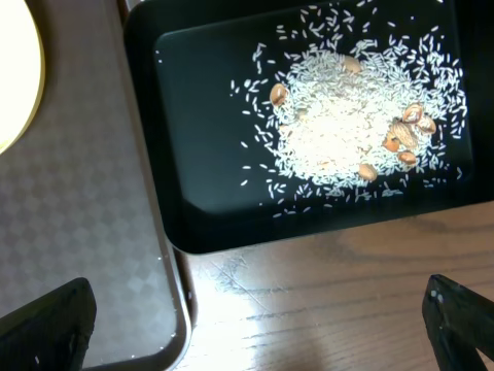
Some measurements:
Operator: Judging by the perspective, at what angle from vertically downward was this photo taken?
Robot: roughly 7 deg
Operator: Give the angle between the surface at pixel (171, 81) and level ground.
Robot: roughly 1 deg
